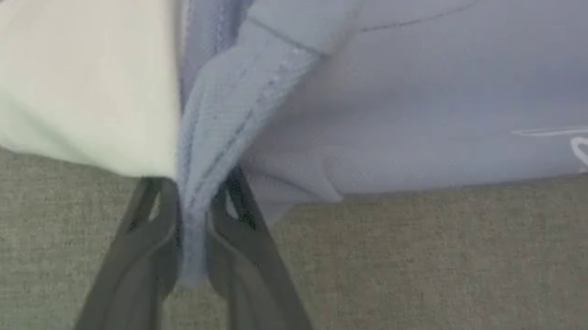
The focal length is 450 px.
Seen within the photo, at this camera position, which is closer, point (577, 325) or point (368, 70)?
point (368, 70)

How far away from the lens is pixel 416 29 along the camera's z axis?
17.0 cm

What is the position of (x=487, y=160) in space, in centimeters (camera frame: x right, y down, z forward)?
(6.6, -0.2, 17.5)

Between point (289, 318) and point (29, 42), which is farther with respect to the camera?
point (29, 42)

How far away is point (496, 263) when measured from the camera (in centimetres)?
17.8

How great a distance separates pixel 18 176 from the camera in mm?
125

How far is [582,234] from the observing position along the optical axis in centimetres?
19.3

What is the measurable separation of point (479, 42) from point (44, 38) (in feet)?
0.504

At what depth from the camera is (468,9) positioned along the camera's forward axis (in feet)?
0.604

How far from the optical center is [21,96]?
0.363 feet

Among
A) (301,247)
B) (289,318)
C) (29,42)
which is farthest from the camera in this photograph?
(301,247)

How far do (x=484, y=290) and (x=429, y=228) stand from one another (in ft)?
0.094

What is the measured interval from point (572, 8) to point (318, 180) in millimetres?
146

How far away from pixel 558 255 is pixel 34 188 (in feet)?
0.598

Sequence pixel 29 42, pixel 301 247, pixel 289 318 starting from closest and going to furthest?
1. pixel 289 318
2. pixel 29 42
3. pixel 301 247

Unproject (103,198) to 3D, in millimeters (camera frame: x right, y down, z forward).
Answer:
(-57, 11, 132)

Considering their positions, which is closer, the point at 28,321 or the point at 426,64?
the point at 28,321

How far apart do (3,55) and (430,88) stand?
0.139 m

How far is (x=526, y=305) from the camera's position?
0.181m

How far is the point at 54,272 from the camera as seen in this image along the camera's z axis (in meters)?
0.126

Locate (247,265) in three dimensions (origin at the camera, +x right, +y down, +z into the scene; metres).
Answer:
(-0.008, 0.016, 0.075)

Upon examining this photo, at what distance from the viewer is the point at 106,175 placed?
13.3cm

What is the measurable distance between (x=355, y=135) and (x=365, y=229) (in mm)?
31
